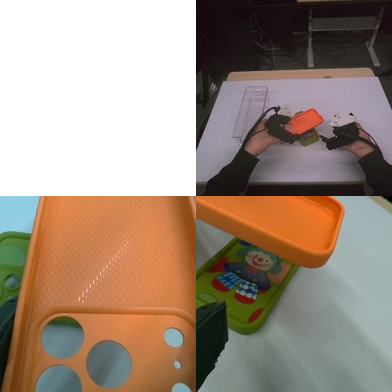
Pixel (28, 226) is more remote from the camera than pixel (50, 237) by 3.9in.
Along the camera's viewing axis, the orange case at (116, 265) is 3.7in out.
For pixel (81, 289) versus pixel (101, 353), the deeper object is pixel (101, 353).
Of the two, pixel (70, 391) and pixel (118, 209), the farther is pixel (70, 391).
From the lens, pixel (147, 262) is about 3.7in away.
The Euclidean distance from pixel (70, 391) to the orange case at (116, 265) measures 4.0in.
